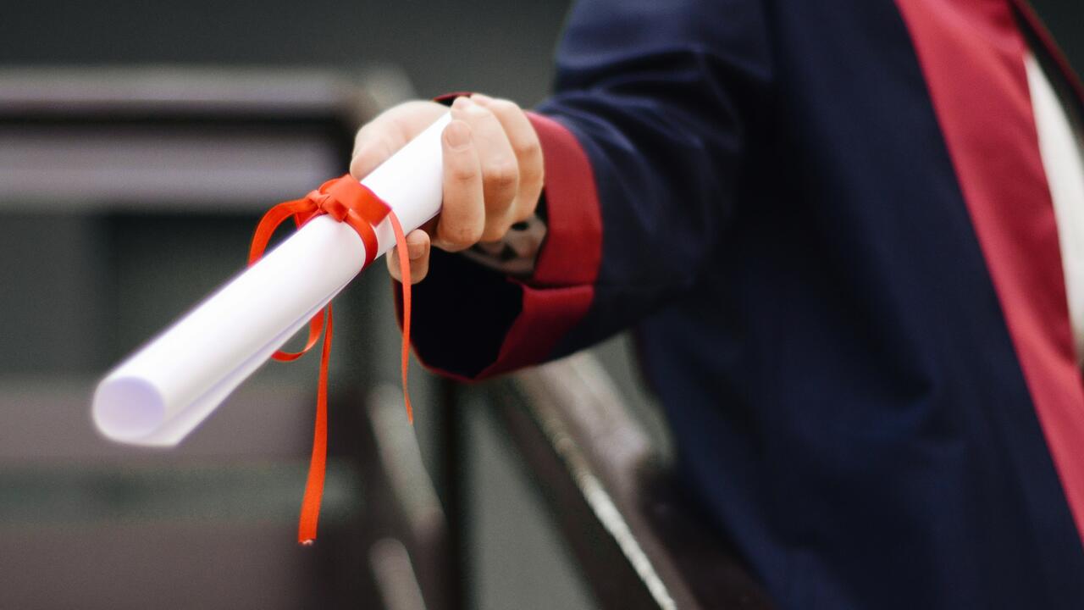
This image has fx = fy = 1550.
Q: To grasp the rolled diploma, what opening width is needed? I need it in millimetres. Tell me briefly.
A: That'd be about 37 millimetres.
